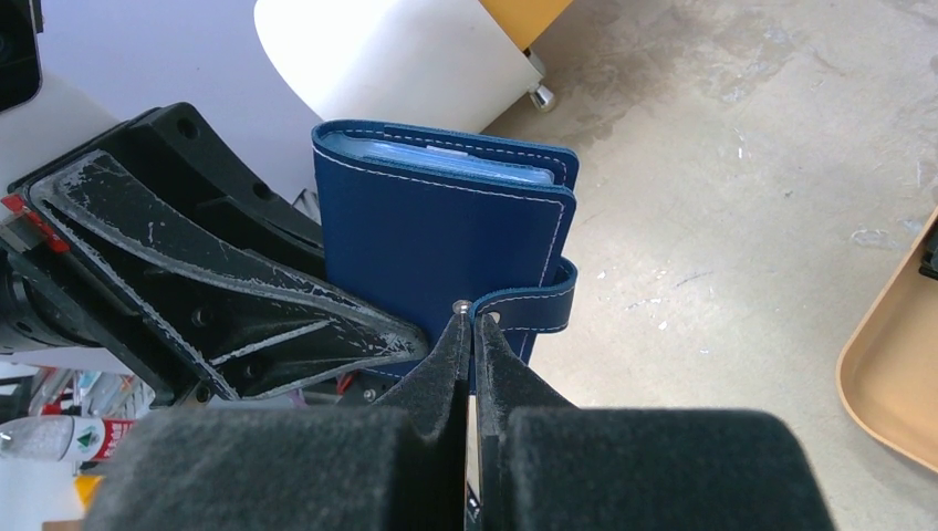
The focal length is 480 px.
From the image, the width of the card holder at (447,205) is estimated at 73 mm.
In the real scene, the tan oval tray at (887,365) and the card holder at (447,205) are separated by 319 mm, point to point.
